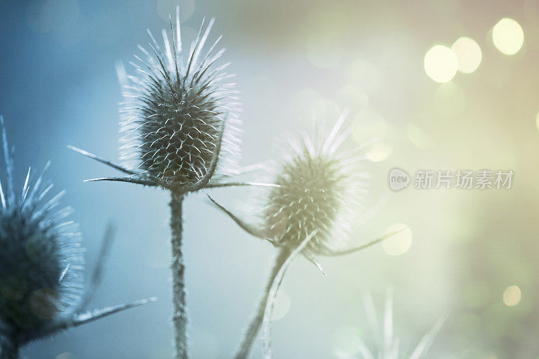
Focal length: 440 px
Planning a pinch grasp: is the spiky seed pod at (179, 112) narrower than the 7 cm finger gap? Answer yes or no. -> Yes
Could you tell me how long the spiky seed pod at (179, 112) is in the real world? [centimetres] -> Around 6.5 cm, longest side.
Find the depth of the tall teasel stem at (178, 277). [centimetres] -> I'd estimate 15.6 cm.
How wide is the tall teasel stem at (178, 277) from the gripper's point of view? [centimetres] -> Somewhere near 0.4 cm.
